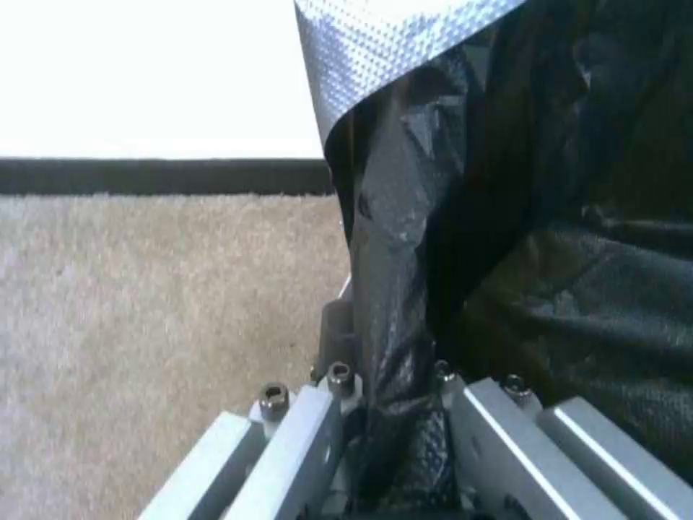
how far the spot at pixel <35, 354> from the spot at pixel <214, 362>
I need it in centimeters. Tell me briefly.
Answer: Best guess: 21.9 cm.
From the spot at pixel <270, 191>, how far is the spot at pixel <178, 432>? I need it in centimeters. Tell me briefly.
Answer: Approximately 29.7 cm.
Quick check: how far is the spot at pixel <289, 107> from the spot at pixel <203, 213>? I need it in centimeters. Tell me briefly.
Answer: Best guess: 18.8 cm.
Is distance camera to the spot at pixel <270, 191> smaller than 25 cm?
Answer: No.
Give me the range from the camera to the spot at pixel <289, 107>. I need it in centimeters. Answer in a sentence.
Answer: It's about 48.0 cm away.
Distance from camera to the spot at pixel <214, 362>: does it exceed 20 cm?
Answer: Yes.
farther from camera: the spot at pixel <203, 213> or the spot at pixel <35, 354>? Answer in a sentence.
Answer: My answer is the spot at pixel <203, 213>.
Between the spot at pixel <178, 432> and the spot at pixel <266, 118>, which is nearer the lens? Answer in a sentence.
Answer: That's the spot at pixel <178, 432>.
